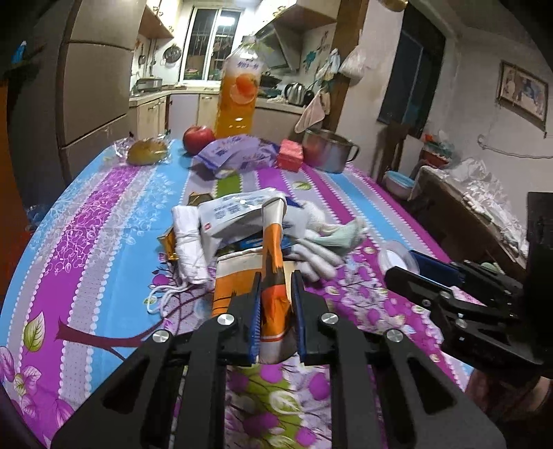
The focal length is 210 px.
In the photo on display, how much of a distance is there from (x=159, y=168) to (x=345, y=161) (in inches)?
18.28

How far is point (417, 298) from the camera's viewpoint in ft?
0.361

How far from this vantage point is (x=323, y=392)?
13.7 cm

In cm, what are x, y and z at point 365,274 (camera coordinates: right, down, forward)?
(11.8, 6.2, 26.5)

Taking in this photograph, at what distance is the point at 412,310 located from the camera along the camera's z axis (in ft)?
0.734

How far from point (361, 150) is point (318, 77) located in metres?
0.667

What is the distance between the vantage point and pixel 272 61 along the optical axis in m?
1.961

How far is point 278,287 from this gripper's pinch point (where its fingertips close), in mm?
31

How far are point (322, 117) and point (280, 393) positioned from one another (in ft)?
4.970

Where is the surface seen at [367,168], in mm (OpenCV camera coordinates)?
(768, -510, 1659)

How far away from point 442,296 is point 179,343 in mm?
140

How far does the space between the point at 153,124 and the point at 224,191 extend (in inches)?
70.29

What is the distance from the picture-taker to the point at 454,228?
742 millimetres

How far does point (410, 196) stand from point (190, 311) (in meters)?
1.514

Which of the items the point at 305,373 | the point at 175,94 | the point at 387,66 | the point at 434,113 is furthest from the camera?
the point at 175,94

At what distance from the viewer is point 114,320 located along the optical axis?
0.461 feet

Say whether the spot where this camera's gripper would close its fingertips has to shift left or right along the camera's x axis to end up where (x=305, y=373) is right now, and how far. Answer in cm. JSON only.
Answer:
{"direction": "right", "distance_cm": 2.4}

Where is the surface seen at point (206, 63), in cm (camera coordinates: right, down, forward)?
(-111.9, -256.1, 240.1)

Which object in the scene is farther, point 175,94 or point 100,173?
point 175,94

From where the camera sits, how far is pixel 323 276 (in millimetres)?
220

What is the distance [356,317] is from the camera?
0.207m

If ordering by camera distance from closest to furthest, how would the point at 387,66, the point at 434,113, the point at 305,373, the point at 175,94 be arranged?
the point at 305,373
the point at 387,66
the point at 434,113
the point at 175,94

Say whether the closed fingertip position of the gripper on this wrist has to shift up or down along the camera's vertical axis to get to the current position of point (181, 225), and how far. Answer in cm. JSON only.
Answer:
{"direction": "up", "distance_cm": 3.8}

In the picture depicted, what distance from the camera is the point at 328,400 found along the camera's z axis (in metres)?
0.131

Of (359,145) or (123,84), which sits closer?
(123,84)

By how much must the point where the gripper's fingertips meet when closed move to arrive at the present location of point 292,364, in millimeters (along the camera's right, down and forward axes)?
(13, 84, 25)

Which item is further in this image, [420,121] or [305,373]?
[420,121]
